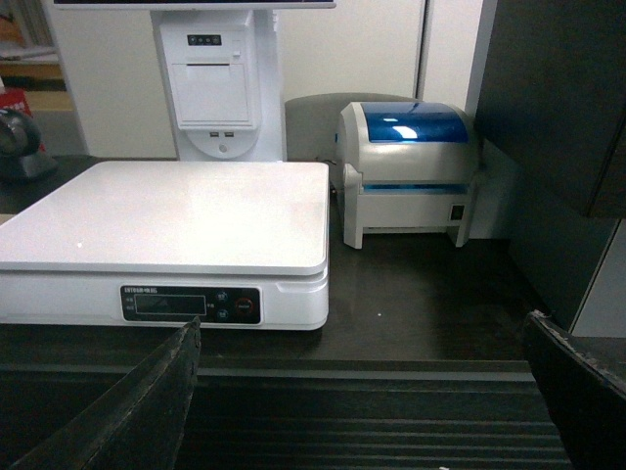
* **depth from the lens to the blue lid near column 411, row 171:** 19.2 inches
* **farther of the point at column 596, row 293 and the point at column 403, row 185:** the point at column 403, row 185
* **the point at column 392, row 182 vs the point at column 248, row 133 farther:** the point at column 248, row 133
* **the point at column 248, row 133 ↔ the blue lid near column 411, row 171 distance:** 11.2 inches
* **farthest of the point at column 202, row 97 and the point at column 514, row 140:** the point at column 202, row 97
